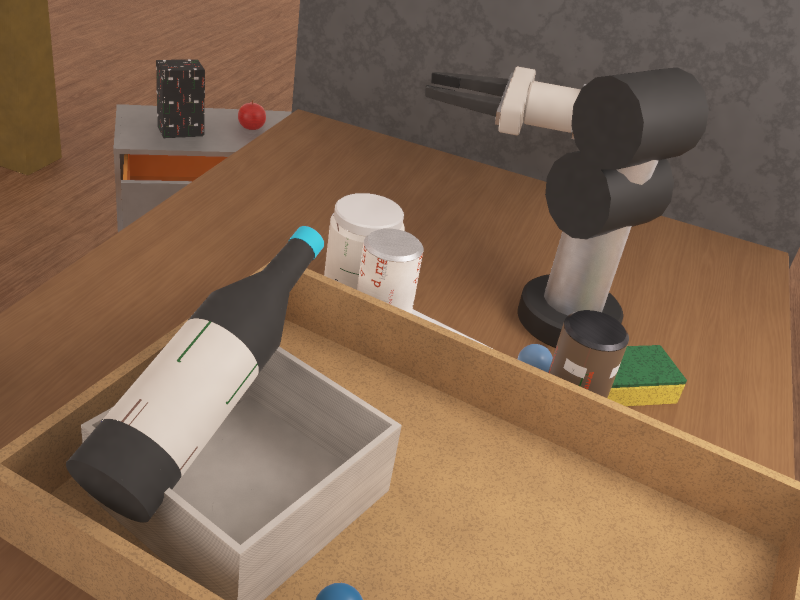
Q: Estimate how far from the lens the ball near (536, 356) is.
A. 175.6 centimeters B. 49.7 centimeters C. 93.5 centimeters
A: C
Q: Does the bin near (266, 477) lie farther from the camera than the bottle near (190, 387)?
A. Yes B. No
A: A
Q: i need the depth for the spot at (616, 481)
A. 17.4 centimeters B. 38.2 centimeters C. 84.1 centimeters
A: C
